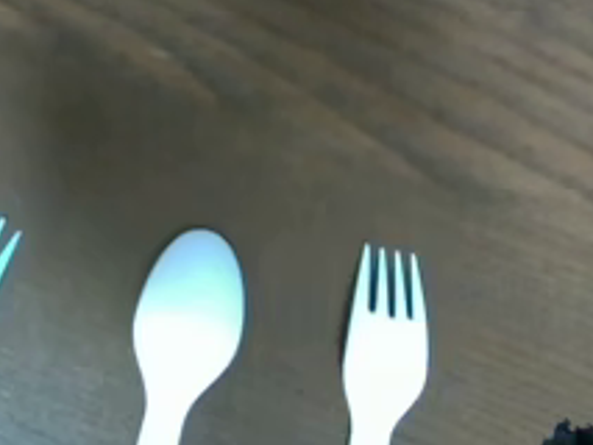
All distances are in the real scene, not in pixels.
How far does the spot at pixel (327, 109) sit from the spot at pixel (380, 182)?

3.0cm

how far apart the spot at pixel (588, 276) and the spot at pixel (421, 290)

5.8cm

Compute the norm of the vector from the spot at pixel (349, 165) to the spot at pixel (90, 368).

10.9cm

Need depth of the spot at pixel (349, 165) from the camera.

31.3cm

